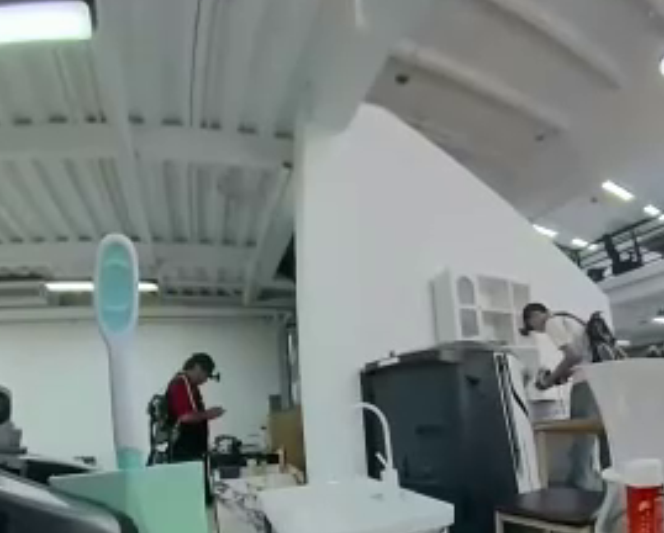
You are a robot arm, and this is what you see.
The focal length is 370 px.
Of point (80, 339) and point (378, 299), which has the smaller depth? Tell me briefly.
Point (378, 299) is nearer.
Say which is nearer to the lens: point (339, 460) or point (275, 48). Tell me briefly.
That would be point (339, 460).
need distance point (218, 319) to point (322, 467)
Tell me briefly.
It comes to 10.8 feet.
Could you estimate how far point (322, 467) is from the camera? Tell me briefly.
Looks like 5.0 feet.
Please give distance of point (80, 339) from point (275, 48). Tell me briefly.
~13.0 feet
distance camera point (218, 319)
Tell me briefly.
Roughly 14.8 feet.
